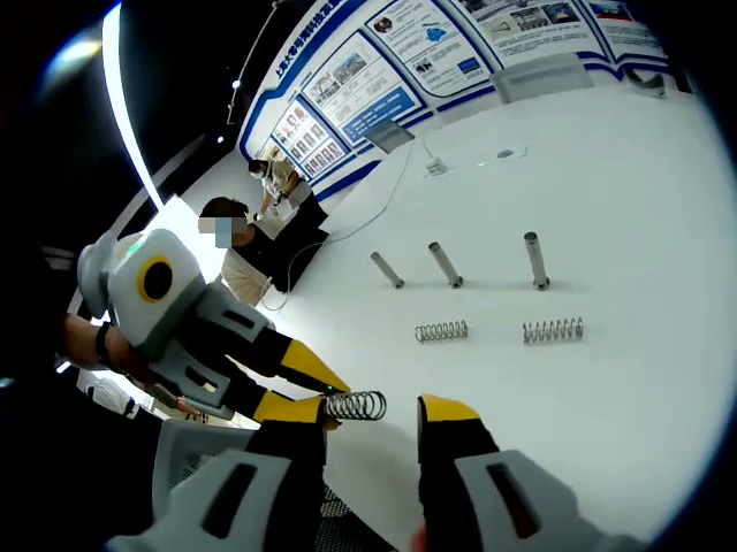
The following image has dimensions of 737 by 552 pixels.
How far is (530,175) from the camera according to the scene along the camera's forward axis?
0.961 feet

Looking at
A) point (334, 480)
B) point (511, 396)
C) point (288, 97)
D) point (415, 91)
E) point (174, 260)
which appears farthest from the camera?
point (288, 97)

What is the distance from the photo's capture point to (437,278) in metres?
0.285

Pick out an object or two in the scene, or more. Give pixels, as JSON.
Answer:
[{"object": "spring", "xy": [355, 404]}]

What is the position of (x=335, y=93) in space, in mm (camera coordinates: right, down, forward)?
(-411, -2096, 2018)

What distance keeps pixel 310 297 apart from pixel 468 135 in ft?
2.161

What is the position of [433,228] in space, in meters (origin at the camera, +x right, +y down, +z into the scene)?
(0.095, -0.090, 0.368)

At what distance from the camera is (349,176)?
3099 millimetres

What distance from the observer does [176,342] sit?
119 mm

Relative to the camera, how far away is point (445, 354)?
208mm

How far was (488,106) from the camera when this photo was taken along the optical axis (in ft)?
4.783

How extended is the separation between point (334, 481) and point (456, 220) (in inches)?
14.52

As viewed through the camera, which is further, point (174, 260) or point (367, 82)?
point (367, 82)

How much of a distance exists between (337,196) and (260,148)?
1.731 metres

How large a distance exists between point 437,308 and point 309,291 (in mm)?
336

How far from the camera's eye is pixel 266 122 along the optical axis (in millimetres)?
2811

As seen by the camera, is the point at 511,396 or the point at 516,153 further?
the point at 516,153

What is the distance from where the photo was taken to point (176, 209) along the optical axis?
307.1 centimetres
